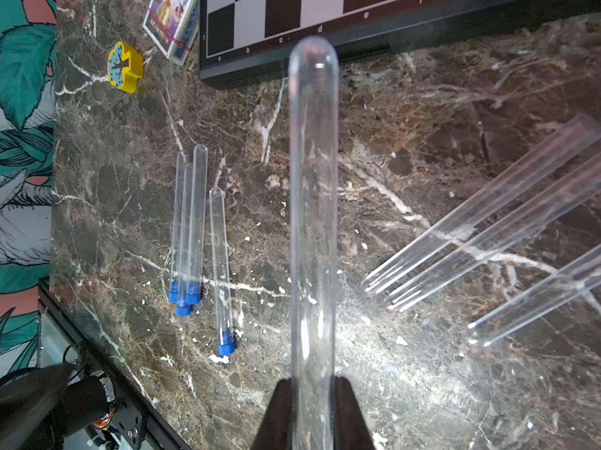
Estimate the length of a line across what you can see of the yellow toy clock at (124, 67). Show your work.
Physical size: about 4.9 cm
Opposite edges: (115, 86), (134, 49)
Size in pixels = sqrt((134 - 115)^2 + (86 - 49)^2) = 42 px
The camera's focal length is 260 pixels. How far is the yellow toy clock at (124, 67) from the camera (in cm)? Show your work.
Distance = focal length * physical size / size in pixels = 260 * 4.9 / 42 = 30.3 cm
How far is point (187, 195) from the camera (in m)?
0.30
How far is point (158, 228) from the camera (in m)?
0.33
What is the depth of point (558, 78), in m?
0.14
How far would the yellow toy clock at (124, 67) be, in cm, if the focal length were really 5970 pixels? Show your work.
Distance = focal length * physical size / size in pixels = 5970 * 4.9 / 42 = 696.5 cm
